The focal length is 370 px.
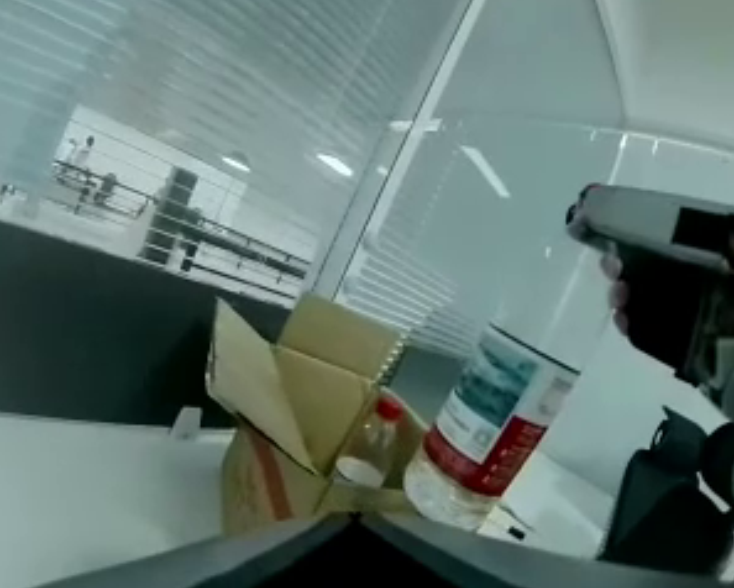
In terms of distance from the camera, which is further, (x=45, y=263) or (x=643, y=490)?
(x=643, y=490)

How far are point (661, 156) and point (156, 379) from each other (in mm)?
2129

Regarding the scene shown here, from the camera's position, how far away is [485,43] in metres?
0.774

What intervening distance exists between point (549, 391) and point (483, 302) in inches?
38.49

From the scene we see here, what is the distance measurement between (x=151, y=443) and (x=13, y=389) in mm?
206

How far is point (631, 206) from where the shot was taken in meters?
0.173

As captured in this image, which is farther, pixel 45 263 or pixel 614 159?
pixel 614 159

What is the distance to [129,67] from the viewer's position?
395 millimetres

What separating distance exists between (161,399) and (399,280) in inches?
21.18

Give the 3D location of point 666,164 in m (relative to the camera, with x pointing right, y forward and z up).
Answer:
(1.403, 1.466, 0.630)

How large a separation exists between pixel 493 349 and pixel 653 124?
2.037 m

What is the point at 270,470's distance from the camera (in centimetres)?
30.3

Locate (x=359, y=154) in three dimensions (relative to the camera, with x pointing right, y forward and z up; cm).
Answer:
(-1.3, 67.5, 26.1)

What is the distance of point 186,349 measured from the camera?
1.649 feet

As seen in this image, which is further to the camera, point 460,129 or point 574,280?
point 460,129

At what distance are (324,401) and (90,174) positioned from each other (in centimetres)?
46.3

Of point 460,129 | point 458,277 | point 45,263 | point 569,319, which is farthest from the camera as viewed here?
point 458,277

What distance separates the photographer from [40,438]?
1.158ft

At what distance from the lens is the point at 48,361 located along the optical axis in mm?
373

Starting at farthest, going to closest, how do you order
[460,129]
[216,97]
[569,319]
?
1. [460,129]
2. [216,97]
3. [569,319]

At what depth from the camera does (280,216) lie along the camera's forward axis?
0.616m

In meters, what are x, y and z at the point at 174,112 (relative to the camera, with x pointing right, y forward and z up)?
(-0.262, 0.454, 0.255)

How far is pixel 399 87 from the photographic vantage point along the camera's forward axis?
0.677m
